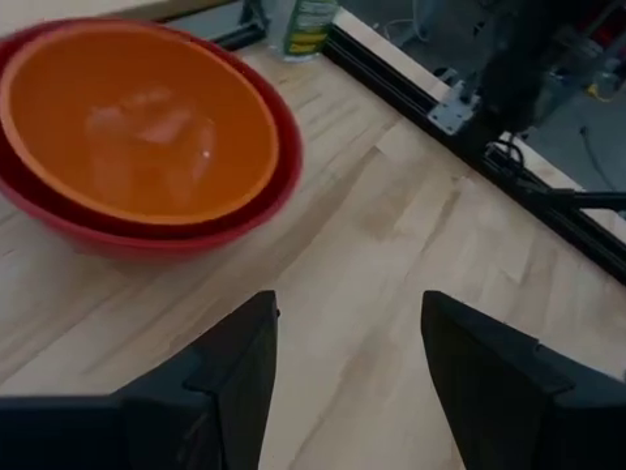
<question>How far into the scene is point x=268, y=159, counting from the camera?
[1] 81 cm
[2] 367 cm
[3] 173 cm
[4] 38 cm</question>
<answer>[4] 38 cm</answer>
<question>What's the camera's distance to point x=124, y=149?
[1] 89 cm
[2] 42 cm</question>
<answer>[2] 42 cm</answer>
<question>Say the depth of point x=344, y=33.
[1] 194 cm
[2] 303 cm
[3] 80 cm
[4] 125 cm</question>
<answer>[3] 80 cm</answer>
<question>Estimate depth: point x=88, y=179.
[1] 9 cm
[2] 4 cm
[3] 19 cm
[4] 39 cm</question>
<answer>[4] 39 cm</answer>
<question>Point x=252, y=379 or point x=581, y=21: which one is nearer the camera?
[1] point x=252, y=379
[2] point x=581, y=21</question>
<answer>[1] point x=252, y=379</answer>
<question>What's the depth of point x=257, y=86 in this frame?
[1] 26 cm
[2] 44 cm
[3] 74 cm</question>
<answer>[2] 44 cm</answer>
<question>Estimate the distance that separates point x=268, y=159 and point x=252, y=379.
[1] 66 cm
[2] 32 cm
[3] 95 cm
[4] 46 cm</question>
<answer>[2] 32 cm</answer>
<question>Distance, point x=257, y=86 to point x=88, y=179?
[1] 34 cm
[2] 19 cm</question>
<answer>[2] 19 cm</answer>
